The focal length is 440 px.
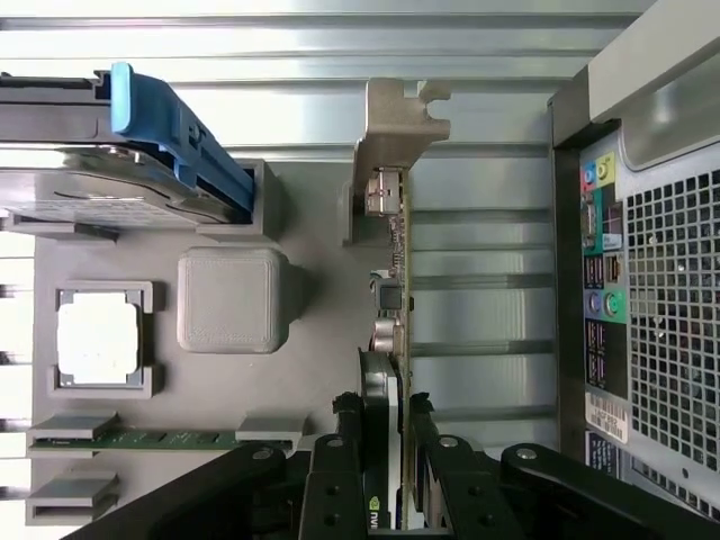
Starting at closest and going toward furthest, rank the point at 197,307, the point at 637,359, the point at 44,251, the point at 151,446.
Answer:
the point at 197,307, the point at 637,359, the point at 151,446, the point at 44,251

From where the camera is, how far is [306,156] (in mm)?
266

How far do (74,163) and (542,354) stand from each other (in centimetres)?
25.1

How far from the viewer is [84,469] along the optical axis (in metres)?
0.255

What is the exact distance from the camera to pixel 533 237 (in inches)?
10.51

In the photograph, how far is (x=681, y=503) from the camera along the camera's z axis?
192 mm

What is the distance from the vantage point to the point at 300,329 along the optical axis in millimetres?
259

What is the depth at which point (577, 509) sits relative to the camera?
0.088 m

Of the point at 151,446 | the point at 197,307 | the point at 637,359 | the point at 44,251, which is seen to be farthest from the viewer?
the point at 44,251

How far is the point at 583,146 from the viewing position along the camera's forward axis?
0.243 meters

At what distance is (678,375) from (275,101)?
0.248 metres

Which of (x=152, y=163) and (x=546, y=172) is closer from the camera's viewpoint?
(x=152, y=163)

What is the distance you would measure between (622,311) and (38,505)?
0.316 metres

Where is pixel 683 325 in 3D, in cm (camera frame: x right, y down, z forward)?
(13.0, 2.0, 17.6)

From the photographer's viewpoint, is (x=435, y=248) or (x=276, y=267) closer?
(x=276, y=267)

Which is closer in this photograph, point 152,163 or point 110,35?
point 152,163

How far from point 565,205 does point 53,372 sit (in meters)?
0.300

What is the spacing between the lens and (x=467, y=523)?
0.243 ft

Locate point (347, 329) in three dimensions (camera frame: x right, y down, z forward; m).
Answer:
(-0.007, 0.031, 0.260)

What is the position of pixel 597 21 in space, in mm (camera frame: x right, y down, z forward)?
(147, -155, 268)

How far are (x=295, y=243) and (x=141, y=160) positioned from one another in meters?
0.143

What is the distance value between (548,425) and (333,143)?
213 millimetres

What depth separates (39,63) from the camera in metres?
0.266
